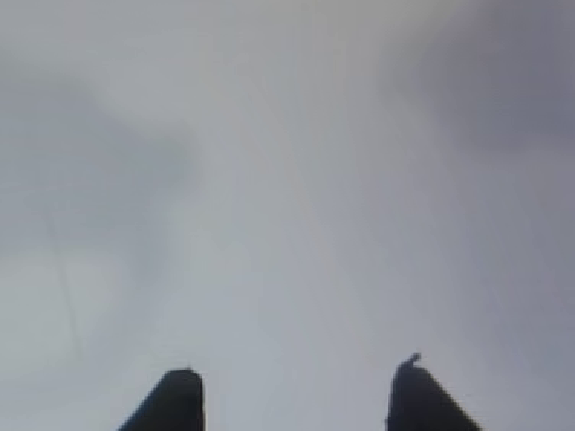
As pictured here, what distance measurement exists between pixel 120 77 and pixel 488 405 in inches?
7.52

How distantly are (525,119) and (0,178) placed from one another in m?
0.202

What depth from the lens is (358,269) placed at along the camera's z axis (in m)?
0.292

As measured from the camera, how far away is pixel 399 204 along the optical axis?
11.54 inches

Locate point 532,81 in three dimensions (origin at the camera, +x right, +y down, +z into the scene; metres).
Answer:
(0.096, -0.053, 0.298)

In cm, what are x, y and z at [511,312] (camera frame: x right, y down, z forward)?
(8.8, 3.8, 29.8)

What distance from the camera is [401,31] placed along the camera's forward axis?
29.3 cm

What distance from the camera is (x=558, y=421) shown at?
11.83 inches

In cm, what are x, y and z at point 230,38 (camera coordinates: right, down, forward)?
(-2.2, -6.7, 28.7)

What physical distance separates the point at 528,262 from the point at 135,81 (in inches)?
6.60

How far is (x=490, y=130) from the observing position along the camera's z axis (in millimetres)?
297

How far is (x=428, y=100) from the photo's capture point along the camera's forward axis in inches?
11.59

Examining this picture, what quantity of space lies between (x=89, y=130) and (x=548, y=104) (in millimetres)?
178

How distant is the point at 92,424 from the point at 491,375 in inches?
6.11

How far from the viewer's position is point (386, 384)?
0.293m

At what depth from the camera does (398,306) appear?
293 mm

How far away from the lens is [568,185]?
0.300 meters

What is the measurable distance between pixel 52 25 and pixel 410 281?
0.167 m
